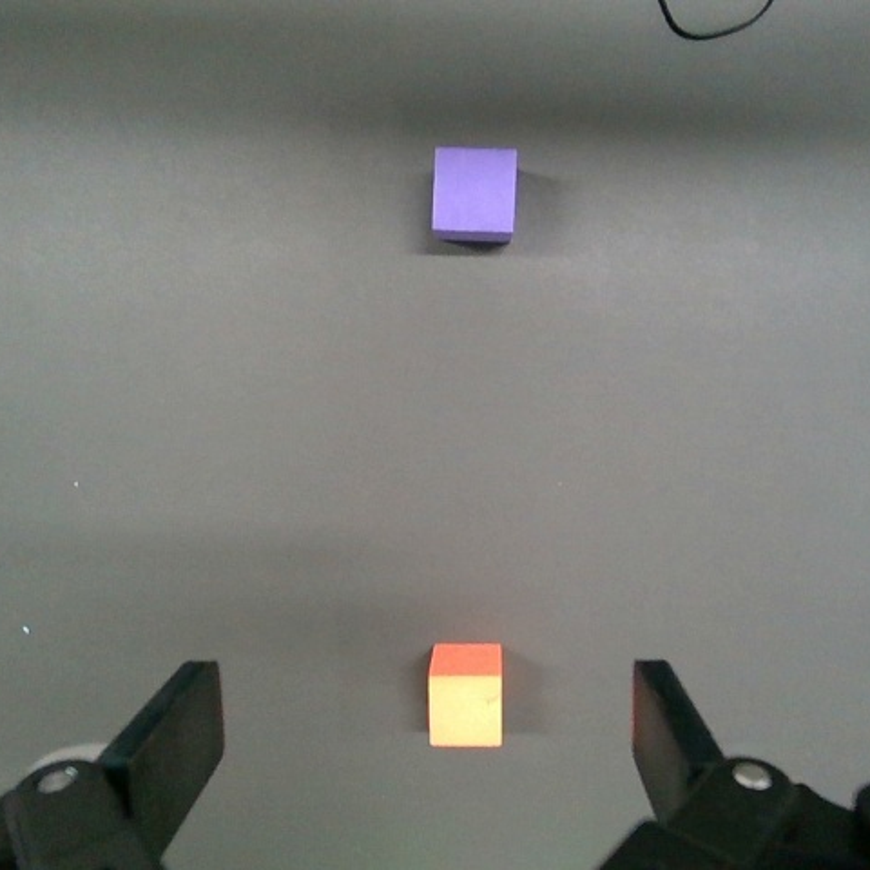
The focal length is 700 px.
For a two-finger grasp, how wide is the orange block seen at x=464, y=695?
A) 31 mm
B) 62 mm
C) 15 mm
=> B) 62 mm
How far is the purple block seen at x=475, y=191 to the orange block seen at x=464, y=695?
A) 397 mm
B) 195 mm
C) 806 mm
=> A) 397 mm
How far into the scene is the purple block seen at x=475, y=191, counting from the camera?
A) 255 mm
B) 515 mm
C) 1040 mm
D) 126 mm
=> B) 515 mm
